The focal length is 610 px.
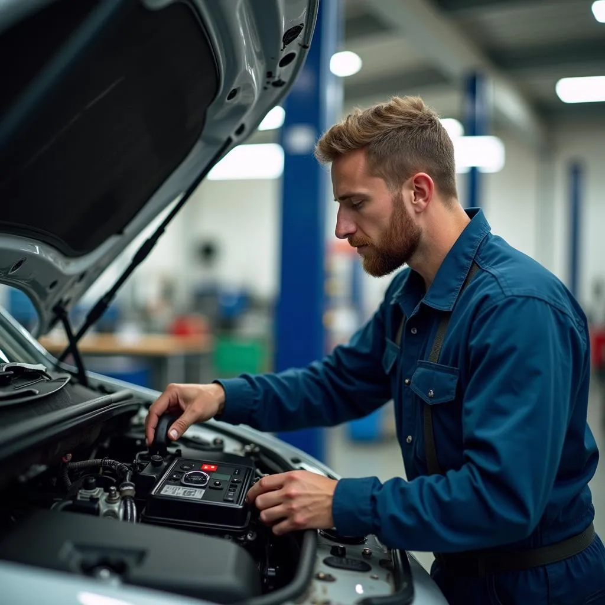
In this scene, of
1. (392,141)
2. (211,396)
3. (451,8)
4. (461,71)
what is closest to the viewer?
(392,141)

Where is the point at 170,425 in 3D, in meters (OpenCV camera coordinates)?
(-0.31, 0.28, 1.41)

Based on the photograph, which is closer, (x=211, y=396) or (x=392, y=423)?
(x=211, y=396)

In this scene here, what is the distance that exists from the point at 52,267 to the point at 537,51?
745 cm

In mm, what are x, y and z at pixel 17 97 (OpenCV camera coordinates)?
(-470, -338, 1000)

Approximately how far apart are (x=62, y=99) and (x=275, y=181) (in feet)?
39.5

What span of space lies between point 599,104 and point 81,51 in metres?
10.6

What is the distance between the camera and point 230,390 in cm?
153

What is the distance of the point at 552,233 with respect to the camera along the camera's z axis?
1113 centimetres

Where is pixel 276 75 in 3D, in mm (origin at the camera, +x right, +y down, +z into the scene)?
(-61, -540, 1441)

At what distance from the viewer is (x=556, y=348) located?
1045 mm

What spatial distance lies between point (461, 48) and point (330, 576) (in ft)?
22.0

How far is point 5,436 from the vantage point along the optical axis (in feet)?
3.06

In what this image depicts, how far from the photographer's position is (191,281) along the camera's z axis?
43.8 ft

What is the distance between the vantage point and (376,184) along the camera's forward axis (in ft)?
4.11

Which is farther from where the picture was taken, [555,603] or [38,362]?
[38,362]

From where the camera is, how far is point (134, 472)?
48.7 inches

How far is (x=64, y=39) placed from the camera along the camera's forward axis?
3.11ft

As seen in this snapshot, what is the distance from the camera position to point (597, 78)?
7586 mm

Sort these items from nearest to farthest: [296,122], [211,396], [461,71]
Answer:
[211,396] < [296,122] < [461,71]

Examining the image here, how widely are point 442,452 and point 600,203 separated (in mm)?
10910

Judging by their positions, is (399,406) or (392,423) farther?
(392,423)

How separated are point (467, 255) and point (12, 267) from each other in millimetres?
1046
